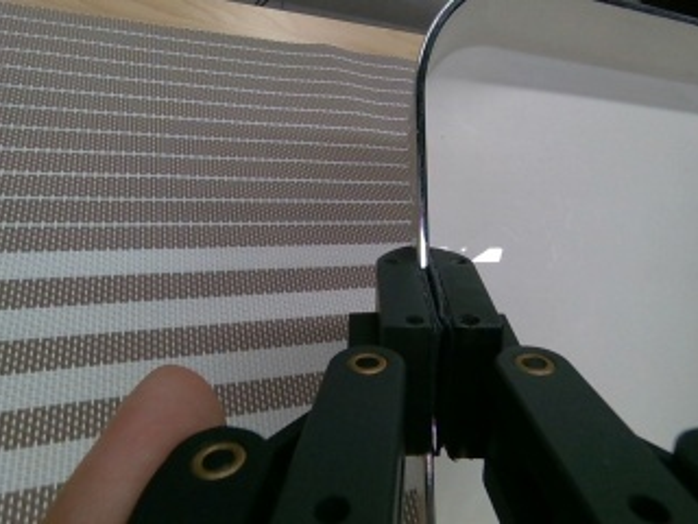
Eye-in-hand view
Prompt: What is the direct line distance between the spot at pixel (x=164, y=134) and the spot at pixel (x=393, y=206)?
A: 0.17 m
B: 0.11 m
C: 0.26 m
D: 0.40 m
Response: B: 0.11 m

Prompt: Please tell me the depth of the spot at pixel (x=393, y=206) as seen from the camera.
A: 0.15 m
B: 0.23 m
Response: B: 0.23 m

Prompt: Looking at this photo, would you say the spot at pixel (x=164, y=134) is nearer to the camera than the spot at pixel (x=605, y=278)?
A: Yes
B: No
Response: B: No

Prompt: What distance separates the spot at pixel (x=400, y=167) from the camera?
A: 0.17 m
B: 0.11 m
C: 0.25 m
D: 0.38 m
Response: C: 0.25 m

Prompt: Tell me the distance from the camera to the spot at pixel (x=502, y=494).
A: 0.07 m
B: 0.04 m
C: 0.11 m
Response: A: 0.07 m

